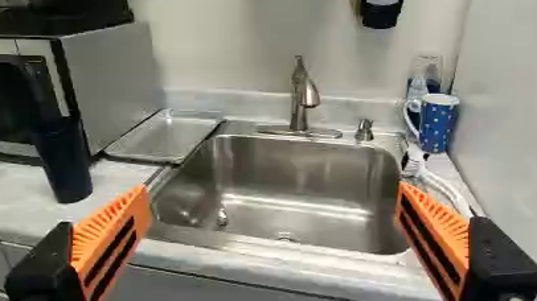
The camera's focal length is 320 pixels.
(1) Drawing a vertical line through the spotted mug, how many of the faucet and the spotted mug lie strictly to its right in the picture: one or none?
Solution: none
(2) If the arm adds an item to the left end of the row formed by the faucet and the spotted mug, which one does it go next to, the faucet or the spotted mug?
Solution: the faucet
